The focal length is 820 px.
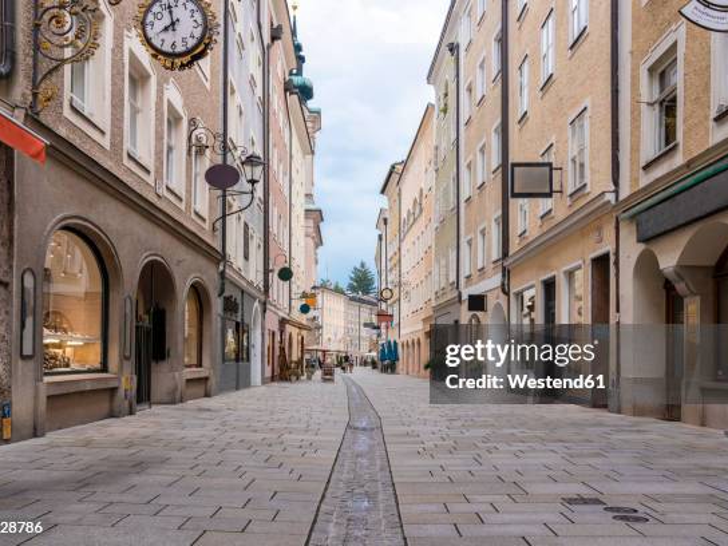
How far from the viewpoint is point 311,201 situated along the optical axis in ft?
256

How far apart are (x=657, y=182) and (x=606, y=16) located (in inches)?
177

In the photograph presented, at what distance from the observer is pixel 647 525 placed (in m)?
5.35

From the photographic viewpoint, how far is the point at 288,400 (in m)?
20.1

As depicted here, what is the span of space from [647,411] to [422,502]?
9437 mm

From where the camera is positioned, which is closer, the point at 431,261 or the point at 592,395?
the point at 592,395

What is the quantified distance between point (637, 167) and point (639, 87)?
4.69 ft

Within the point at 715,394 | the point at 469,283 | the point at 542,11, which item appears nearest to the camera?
the point at 715,394

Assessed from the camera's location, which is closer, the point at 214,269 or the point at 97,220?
the point at 97,220

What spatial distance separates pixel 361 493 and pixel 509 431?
5657 millimetres

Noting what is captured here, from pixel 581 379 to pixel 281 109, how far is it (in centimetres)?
2941

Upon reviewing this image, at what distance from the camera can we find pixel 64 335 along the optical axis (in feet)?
38.1

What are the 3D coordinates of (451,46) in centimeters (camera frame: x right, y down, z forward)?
(383, -991, 3591)

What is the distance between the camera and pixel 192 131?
18.5 m

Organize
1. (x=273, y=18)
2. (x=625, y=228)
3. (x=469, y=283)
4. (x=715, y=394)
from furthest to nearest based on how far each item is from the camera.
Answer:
1. (x=273, y=18)
2. (x=469, y=283)
3. (x=625, y=228)
4. (x=715, y=394)

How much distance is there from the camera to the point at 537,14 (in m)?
22.1

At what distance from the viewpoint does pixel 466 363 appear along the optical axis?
1157 inches

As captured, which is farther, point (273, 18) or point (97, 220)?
point (273, 18)

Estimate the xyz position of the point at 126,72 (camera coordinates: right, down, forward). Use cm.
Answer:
(-404, -340, 1392)

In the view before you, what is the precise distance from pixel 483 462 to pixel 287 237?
37.9 m

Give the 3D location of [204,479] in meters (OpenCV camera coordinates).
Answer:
(-1.37, 1.78, 7.04)

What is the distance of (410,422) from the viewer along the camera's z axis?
13.6 meters

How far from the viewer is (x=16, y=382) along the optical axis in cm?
927
